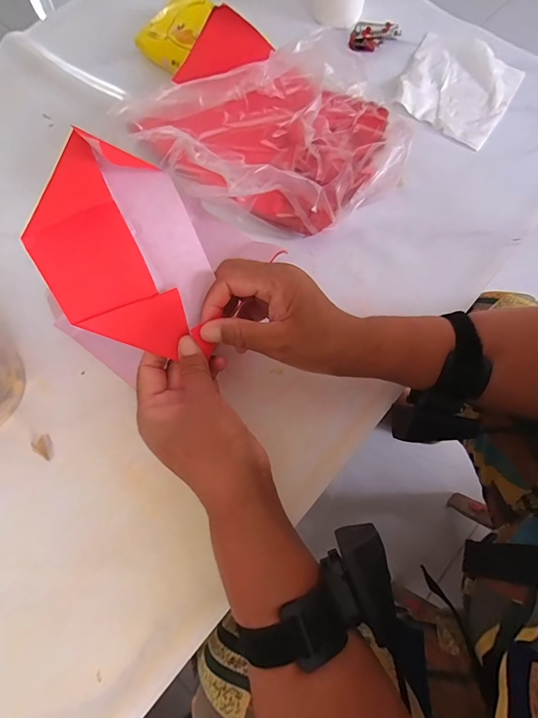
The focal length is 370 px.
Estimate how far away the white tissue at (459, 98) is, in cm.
44.7
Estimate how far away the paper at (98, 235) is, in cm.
26.2
